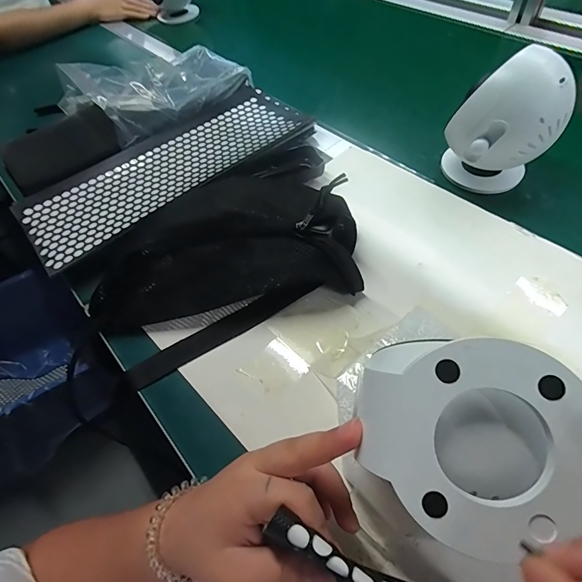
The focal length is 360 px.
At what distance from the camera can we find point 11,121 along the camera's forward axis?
94.0 centimetres

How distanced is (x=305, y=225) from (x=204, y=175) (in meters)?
0.175

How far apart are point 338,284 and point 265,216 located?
0.312 feet

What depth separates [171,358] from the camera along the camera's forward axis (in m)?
0.335

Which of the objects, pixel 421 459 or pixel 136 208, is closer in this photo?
pixel 421 459

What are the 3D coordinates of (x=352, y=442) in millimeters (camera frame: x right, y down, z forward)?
(31, 77, 182)

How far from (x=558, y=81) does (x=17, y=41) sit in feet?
3.314

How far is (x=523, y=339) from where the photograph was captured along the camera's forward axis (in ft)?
1.023

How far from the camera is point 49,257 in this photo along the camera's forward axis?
39.2cm

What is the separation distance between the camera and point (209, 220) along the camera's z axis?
348 millimetres

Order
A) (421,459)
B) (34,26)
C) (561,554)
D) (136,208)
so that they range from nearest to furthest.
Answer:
(561,554), (421,459), (136,208), (34,26)

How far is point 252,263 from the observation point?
354 millimetres

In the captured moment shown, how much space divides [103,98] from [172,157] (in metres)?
0.111

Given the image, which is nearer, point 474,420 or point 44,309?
point 474,420

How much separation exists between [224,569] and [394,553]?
120 millimetres

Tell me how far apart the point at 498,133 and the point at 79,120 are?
560 millimetres

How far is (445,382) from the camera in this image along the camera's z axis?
16.4 centimetres

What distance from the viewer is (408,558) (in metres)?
0.239

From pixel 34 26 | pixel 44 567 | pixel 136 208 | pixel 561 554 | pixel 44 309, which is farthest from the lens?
pixel 44 309

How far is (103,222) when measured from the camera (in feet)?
1.349

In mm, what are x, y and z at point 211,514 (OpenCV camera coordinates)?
(-45, 126, 202)

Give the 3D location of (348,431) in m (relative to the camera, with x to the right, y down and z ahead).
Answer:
(0.029, 0.071, 0.182)

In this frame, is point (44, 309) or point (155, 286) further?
point (44, 309)
